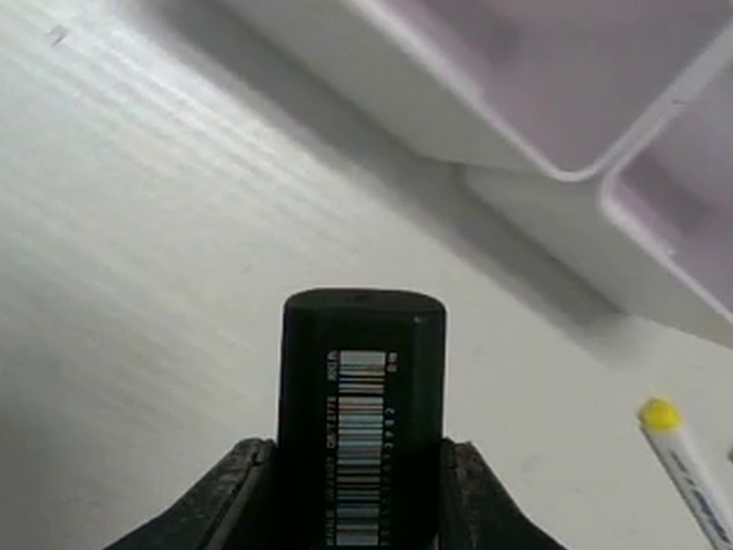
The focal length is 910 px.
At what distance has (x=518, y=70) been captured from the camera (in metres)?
0.267

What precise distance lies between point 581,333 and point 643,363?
3.2 centimetres

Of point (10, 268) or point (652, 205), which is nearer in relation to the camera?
point (10, 268)

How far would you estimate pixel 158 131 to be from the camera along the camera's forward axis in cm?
24.3

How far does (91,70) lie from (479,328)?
138 millimetres

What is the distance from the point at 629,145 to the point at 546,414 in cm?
12.6

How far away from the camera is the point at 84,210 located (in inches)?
9.41

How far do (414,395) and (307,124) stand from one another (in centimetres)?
14.0

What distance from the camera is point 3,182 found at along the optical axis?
23.0 centimetres

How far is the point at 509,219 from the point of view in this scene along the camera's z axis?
0.287m

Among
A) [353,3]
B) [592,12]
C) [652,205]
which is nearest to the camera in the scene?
[353,3]

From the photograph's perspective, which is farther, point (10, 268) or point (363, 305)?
point (10, 268)

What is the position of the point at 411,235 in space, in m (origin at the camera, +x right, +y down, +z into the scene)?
(0.014, -0.012, 0.278)

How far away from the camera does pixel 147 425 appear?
0.254m

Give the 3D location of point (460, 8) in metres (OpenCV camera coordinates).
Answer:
(0.027, -0.076, 0.268)

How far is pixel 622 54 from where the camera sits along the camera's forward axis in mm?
225

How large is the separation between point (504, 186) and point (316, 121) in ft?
0.183

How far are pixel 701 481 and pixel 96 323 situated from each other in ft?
0.751

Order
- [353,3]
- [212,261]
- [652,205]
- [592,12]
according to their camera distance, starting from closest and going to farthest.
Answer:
[353,3] < [592,12] < [212,261] < [652,205]

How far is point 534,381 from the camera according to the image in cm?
30.6

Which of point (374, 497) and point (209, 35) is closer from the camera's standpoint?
point (374, 497)

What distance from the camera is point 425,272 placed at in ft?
0.925

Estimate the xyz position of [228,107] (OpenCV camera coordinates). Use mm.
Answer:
(-37, -44, 250)
